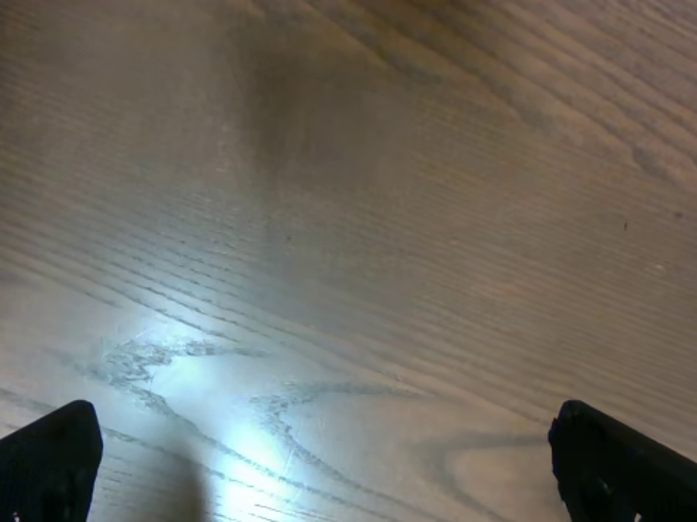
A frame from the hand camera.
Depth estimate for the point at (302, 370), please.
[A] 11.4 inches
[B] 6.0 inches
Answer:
[A]
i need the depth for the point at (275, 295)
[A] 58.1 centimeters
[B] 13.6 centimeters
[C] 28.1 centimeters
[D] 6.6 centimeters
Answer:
[C]
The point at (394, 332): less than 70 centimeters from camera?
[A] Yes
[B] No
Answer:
[A]
